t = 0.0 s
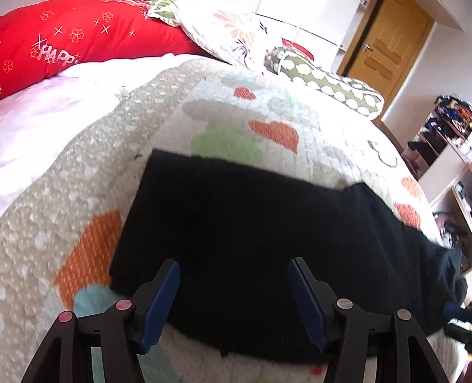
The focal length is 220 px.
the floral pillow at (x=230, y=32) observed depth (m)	0.51
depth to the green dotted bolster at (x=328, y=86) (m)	0.60
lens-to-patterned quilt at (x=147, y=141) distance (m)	0.26
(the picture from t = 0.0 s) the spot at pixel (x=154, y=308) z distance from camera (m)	0.07
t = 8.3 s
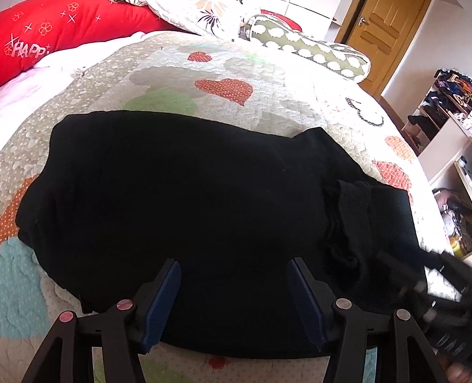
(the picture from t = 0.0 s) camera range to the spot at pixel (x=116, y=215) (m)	0.18
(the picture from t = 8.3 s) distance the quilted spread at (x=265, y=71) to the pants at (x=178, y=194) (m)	0.34
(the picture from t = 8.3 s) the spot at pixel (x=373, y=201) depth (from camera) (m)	0.18
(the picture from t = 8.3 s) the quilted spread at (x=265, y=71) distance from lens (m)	0.37
